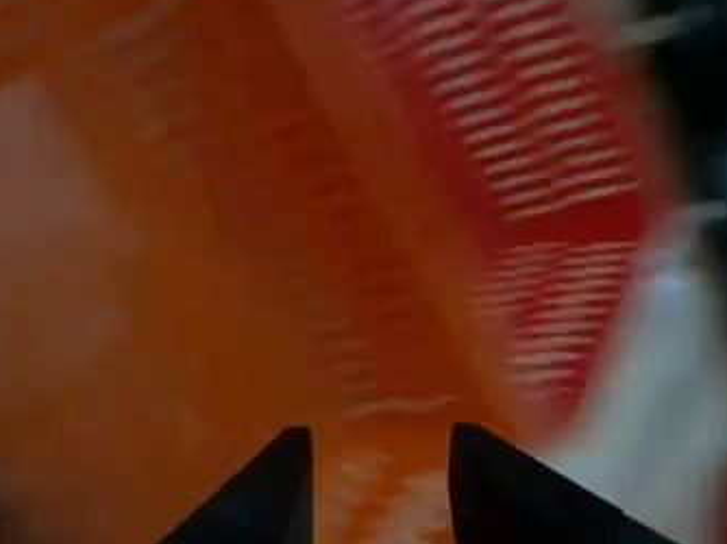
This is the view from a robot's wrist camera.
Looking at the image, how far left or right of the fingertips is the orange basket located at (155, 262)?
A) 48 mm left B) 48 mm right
A)
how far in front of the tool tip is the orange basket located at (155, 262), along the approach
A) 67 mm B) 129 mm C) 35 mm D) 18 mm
A)
